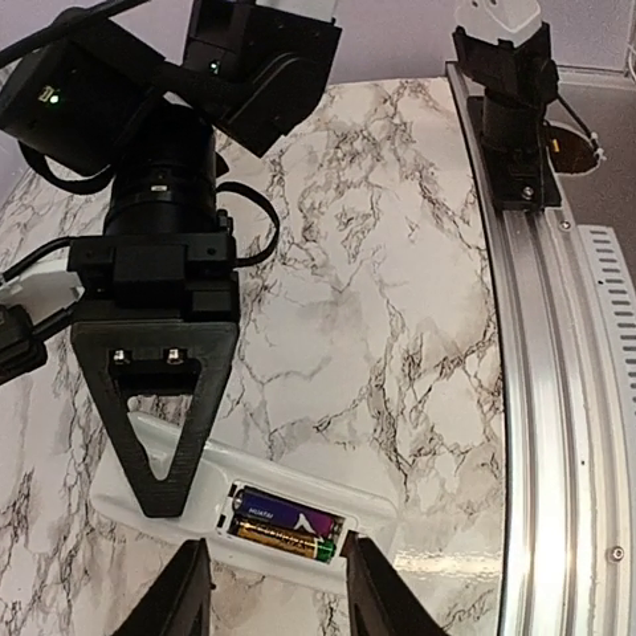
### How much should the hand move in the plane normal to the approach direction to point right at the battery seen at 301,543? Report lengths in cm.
1.0 cm to the right, 6.4 cm down

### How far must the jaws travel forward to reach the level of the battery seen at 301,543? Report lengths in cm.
around 5.5 cm

